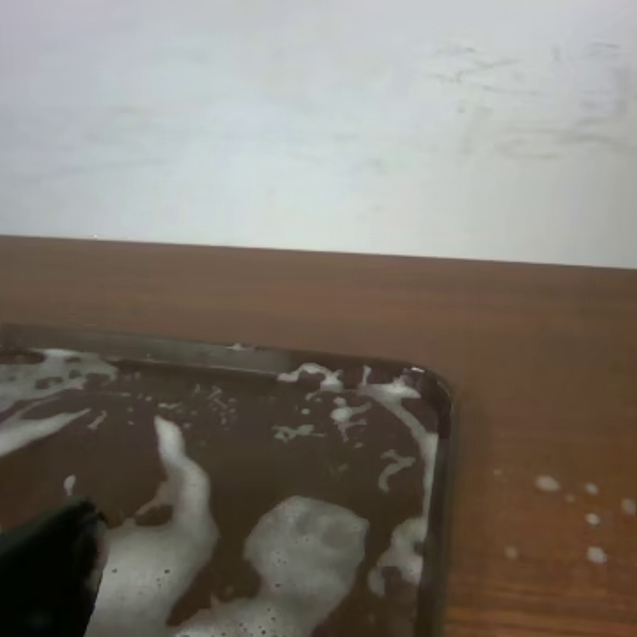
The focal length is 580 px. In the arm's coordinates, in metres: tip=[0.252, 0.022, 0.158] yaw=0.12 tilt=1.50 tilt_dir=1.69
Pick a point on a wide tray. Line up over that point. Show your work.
Wide tray: at (257, 457)
Going straight down, the gripper lands: below the picture
Gap right in the picture ≈ -0.073 m
Gap up in the picture ≈ 0.199 m
Picture right, in the arm's axes = (cos(yaw), sin(yaw)) = (cos(0.12), sin(0.12)) = (0.993, 0.120)
Picture up, in the arm's axes = (-sin(yaw), cos(yaw)) = (-0.120, 0.993)
Move = gap right * picture right + gap up * picture up = -0.073 * (0.993, 0.120) + 0.199 * (-0.120, 0.993) = (-0.096, 0.189) m
Target = tip + move = (0.252, 0.022) + (-0.096, 0.189) = (0.156, 0.211) m
Length of the move = sqrt((-0.096)^2 + 0.189^2) = 0.212 m
Lined up before moving (within 0.02 m)? 0.212 >= 0.02, so no
